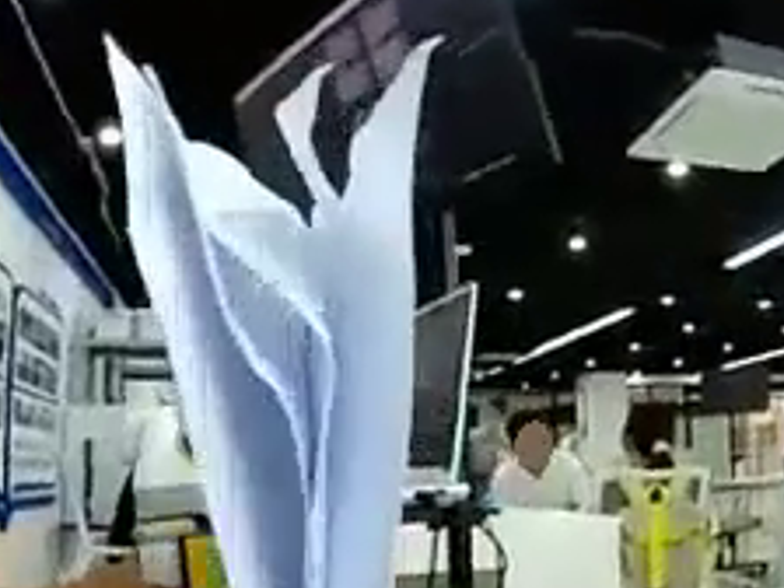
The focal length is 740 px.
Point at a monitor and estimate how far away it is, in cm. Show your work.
Pixel: (446, 323)
Opposite edges: (438, 484), (445, 295)
Apparent span = √((445 - 438)² + (484 - 295)²) = 189 px
True span ≈ 24.7 cm
Depth = focal length × true span / apparent span = 740 × 24.7 / 189 = 96.7 cm
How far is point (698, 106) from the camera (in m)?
2.911
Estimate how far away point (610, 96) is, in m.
3.442
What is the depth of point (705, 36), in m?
2.861
